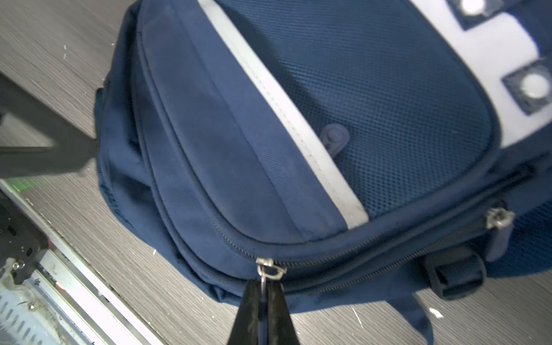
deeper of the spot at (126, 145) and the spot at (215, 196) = spot at (126, 145)
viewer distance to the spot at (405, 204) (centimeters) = 9
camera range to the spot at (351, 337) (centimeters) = 20
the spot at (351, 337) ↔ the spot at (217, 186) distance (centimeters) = 21
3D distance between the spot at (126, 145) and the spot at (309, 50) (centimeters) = 14
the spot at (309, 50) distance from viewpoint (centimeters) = 10
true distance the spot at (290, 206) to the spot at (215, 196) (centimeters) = 4
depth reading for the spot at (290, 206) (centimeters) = 9
